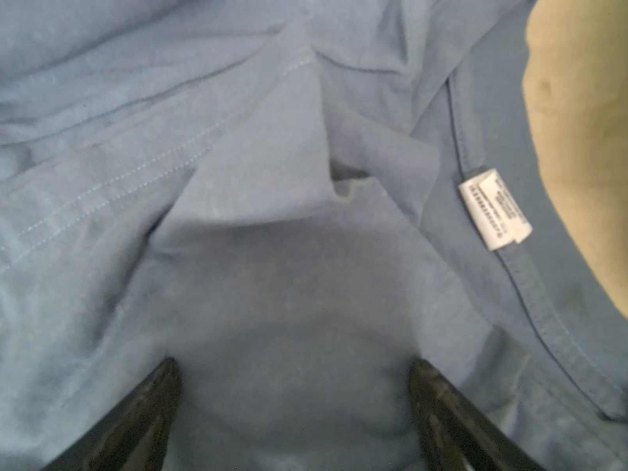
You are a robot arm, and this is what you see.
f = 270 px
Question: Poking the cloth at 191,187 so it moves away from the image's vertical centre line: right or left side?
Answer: right

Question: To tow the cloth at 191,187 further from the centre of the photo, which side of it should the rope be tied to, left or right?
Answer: left

